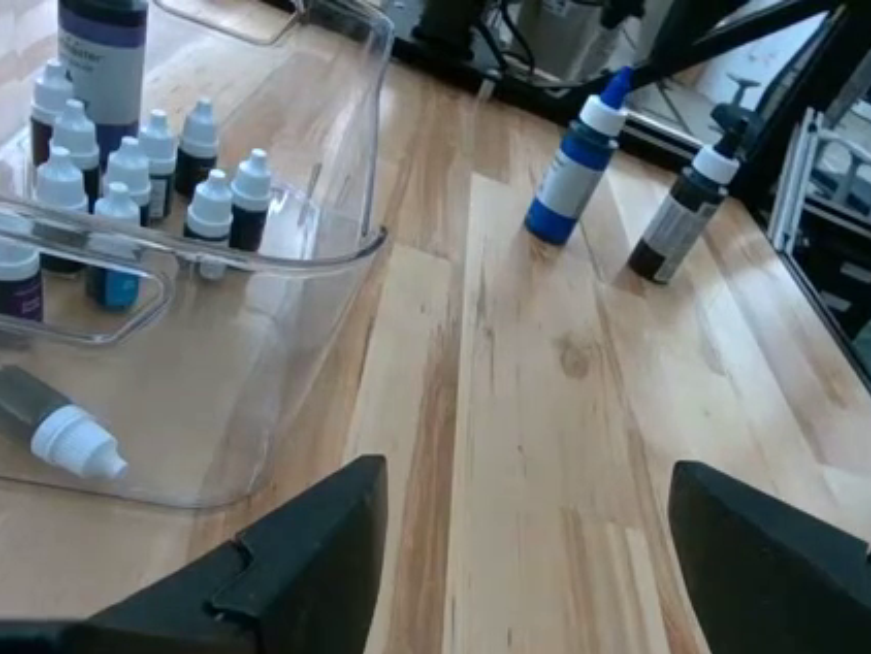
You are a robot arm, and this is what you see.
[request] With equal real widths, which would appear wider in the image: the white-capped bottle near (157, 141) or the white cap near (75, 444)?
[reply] the white cap
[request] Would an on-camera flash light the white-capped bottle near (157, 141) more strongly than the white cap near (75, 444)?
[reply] no
